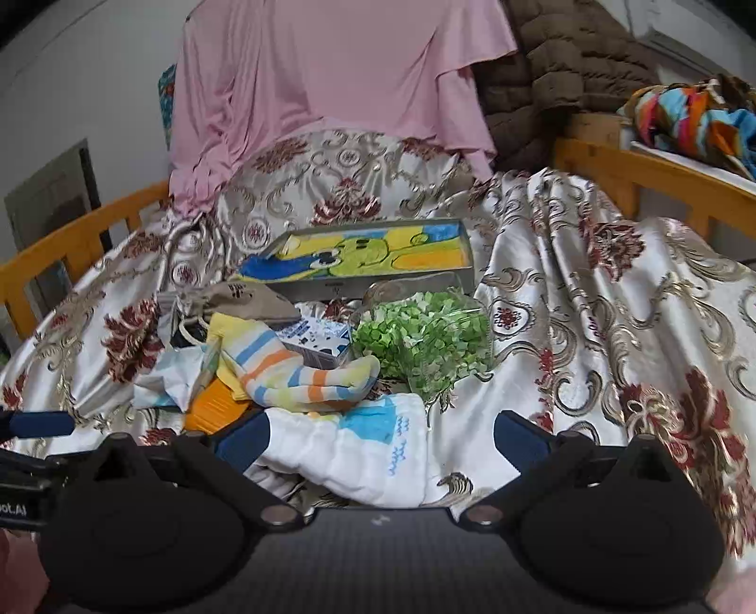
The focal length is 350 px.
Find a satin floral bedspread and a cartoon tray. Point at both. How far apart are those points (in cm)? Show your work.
Satin floral bedspread: pixel (626, 329), depth ≈ 28.9 cm
Cartoon tray: pixel (308, 263), depth ≈ 60.7 cm
Gap in the image plane ≈ 39.3 cm
Depth gap = 60.7 − 28.9 = 31.8 cm
Straight-line distance = √(gap in the image plane² + depth gap²) = √(39.3² + 31.8²) = 50.6 cm
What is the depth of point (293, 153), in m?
0.802
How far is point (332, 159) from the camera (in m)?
0.777
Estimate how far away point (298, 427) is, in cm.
21.6
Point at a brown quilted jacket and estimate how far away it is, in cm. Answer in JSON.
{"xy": [576, 60], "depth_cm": 52.6}
